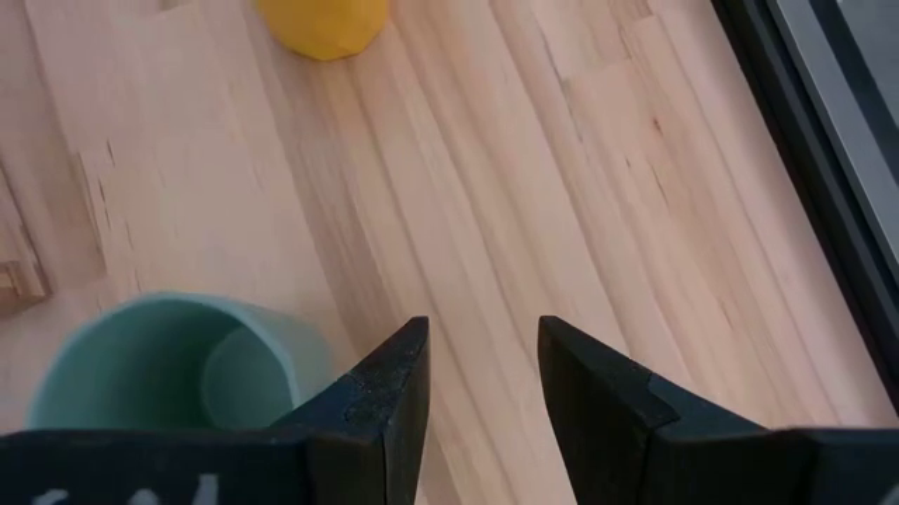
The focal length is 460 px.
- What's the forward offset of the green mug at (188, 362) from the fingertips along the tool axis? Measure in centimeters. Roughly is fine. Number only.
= 9
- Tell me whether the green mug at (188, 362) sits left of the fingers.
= yes
